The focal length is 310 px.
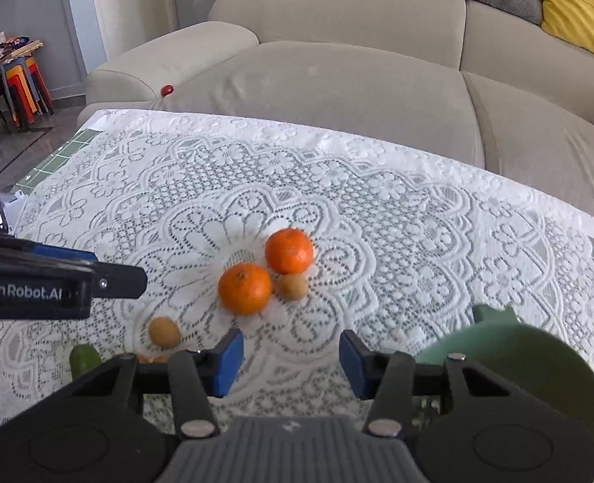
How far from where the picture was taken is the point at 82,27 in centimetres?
143.5

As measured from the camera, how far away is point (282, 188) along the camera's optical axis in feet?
1.26

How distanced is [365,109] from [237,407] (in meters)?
0.53

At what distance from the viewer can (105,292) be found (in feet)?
0.45

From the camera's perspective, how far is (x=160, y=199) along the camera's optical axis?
0.38 metres

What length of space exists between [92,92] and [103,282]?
896 millimetres

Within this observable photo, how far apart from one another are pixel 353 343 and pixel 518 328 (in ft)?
0.42

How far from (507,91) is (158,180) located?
0.93 m

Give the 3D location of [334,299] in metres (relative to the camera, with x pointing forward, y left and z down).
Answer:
(0.278, -0.033, 0.051)

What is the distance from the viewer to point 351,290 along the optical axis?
0.28 meters

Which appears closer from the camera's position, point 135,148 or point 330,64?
point 135,148

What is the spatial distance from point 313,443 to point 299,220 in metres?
0.30

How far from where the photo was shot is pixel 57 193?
0.41 meters

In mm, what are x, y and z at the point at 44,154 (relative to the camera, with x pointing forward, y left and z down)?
(1434, 1527, -561)

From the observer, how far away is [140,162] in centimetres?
44.6

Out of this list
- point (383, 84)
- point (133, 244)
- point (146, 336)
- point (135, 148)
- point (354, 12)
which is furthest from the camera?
point (354, 12)

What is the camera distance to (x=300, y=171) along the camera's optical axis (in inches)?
16.10

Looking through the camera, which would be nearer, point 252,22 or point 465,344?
point 465,344

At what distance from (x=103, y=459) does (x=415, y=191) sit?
403mm

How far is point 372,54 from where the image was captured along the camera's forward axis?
0.82 m

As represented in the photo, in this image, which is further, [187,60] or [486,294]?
[187,60]

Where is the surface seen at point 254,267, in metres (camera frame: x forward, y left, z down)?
(0.263, 0.035, 0.022)

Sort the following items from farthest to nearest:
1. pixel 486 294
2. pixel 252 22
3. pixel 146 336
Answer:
pixel 252 22
pixel 486 294
pixel 146 336
